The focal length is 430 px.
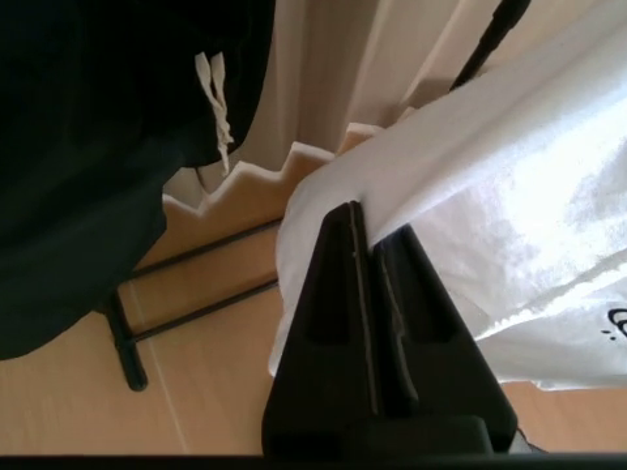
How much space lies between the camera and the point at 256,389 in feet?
3.602

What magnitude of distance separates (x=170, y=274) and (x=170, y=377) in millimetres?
273

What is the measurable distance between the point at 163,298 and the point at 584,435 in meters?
1.194

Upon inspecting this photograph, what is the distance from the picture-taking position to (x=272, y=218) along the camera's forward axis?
48.45 inches

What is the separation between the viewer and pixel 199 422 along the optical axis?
3.478 feet

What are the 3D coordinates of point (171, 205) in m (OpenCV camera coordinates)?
(-0.403, -0.084, 1.222)

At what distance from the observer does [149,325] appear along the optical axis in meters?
1.133

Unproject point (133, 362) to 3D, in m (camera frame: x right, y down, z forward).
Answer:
(-0.460, 0.326, 1.099)

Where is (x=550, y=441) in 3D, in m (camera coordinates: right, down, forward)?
(0.631, 0.552, 1.094)

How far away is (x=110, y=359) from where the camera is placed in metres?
1.099

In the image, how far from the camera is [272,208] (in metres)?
1.245

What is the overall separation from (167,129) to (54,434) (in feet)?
3.302

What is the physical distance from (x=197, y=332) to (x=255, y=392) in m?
0.220

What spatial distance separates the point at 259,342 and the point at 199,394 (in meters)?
0.195

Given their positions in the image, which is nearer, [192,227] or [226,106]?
[226,106]

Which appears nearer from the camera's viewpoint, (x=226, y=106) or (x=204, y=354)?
(x=226, y=106)

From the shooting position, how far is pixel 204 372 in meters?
1.105

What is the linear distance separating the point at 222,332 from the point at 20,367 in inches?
19.53

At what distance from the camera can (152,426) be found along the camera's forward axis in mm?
1052

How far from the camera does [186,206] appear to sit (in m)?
1.211
